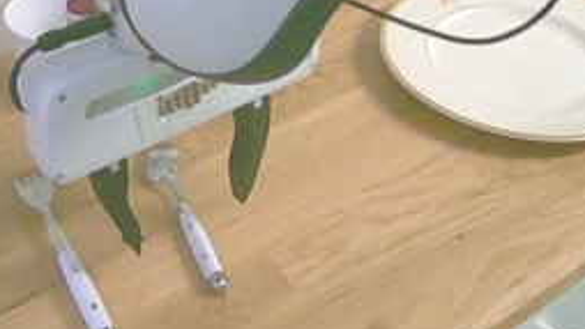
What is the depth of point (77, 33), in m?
0.516
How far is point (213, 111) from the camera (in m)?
0.584
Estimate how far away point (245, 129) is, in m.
0.619
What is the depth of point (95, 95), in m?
0.531
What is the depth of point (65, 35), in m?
0.514
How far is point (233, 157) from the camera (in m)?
0.646
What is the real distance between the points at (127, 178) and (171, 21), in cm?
23.5
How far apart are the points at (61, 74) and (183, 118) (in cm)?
9.6
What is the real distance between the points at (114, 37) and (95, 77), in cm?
2.5
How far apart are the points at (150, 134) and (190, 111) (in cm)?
2.9
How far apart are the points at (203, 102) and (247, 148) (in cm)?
7.1
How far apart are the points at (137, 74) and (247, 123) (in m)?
0.112
